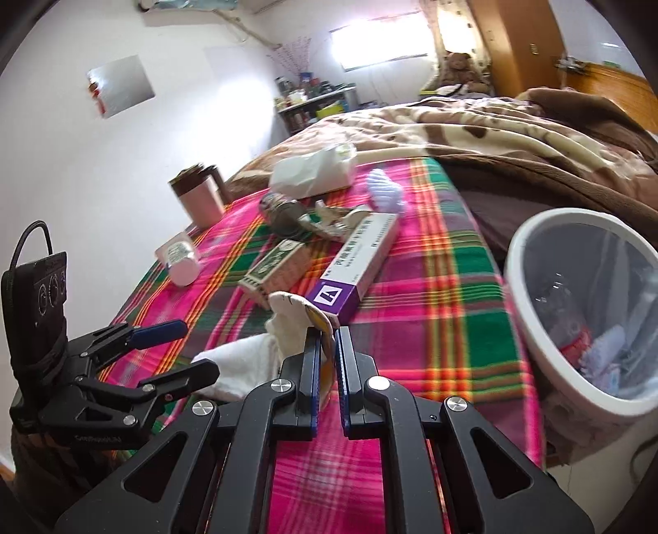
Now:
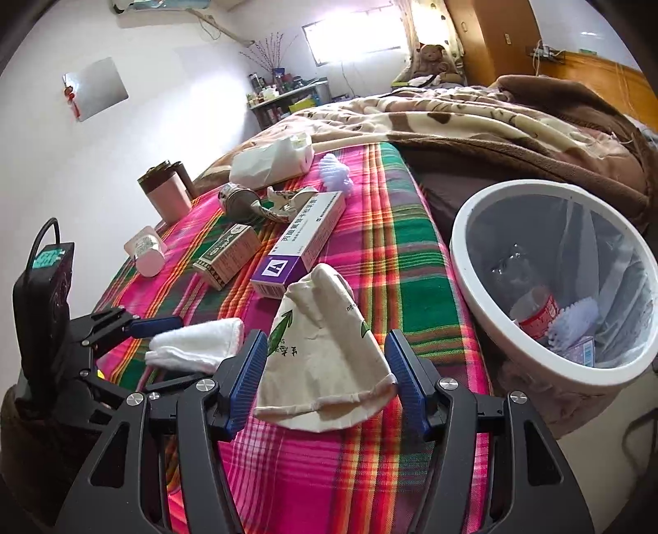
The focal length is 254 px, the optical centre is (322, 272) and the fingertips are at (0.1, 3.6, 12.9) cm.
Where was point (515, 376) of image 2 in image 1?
[558, 407]
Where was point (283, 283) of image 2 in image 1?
[336, 314]
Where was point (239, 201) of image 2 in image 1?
[284, 213]
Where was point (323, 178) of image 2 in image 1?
[374, 196]
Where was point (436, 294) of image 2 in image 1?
[498, 329]
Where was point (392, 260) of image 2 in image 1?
[453, 291]
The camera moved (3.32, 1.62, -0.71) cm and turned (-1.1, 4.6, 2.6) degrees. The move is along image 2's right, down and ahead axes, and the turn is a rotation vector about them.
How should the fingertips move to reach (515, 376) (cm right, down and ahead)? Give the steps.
Match in image 1: (558, 407)
Lens distortion: too large to triangulate
Estimated depth ~ 11.3 cm
Right of the camera ~ 11.9 cm
Down from the camera ~ 6.4 cm
From the fingertips = (right, down, depth) - fingertips = (11.9, 6.4, 11.3) - (0.1, 3.6, 12.9) = (11.8, 2.8, -1.6) cm
Between the fingers? no
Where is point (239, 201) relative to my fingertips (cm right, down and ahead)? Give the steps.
Match in image 1: (284, 213)
Lens distortion: too large to triangulate
Estimated depth ~ 30.7 cm
Right of the camera ~ -10.8 cm
Down from the camera ~ -9.2 cm
From the fingertips = (right, down, depth) - fingertips = (-10.8, -9.2, 30.7) - (0.1, 3.6, 12.9) = (-10.9, -12.8, 17.8) cm
Between the fingers? no
